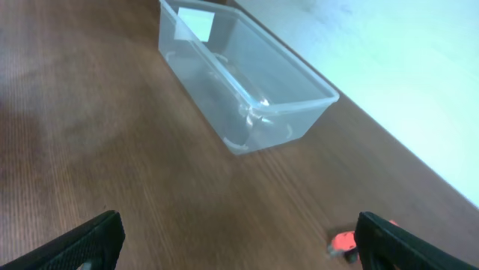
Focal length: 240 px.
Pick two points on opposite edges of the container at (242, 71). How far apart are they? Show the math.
Physical size ≈ 33.0 cm
Opposite edges: (160, 15), (301, 136)
Apparent size = √((301 - 160)² + (136 - 15)²) = 186 px
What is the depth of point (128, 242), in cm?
22.0
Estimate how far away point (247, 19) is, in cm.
51.7
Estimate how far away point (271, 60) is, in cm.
48.6
